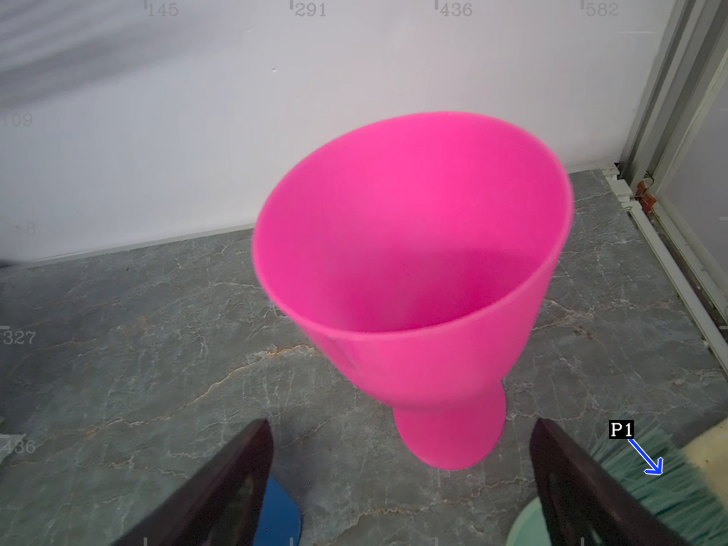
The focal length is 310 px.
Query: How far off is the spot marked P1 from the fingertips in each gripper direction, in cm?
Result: 12.9 cm right, 6.5 cm down and 3.1 cm forward.
